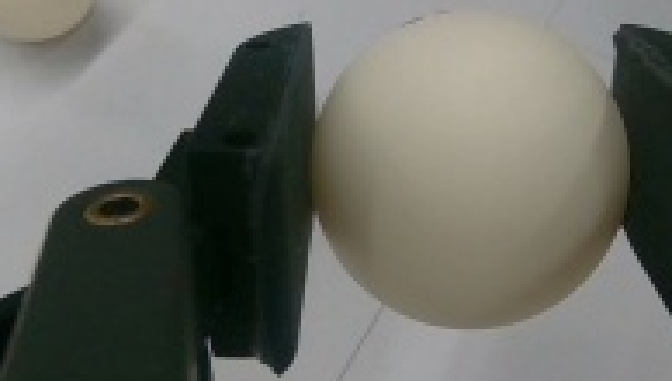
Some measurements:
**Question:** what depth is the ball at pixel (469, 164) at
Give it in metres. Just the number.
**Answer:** 0.09

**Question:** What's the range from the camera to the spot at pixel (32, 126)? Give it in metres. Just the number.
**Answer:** 0.23

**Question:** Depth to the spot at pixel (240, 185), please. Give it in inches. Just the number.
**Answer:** 3

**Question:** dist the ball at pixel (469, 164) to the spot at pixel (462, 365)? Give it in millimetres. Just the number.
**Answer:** 106

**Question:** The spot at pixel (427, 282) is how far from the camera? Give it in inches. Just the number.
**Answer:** 4

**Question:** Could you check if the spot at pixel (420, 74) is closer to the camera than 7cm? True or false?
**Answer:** false

